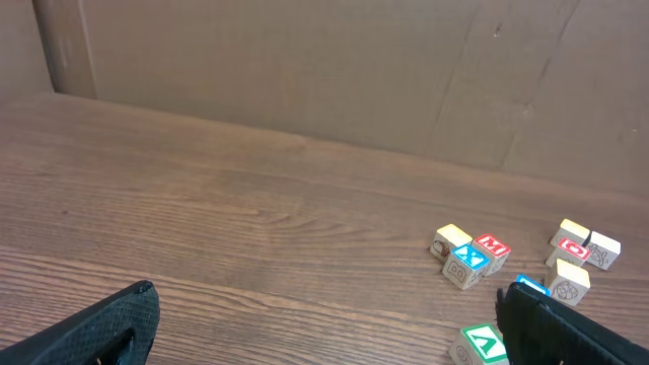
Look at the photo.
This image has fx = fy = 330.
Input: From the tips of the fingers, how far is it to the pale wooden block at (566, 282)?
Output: 35.2 centimeters
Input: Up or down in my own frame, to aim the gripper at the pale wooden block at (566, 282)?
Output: down
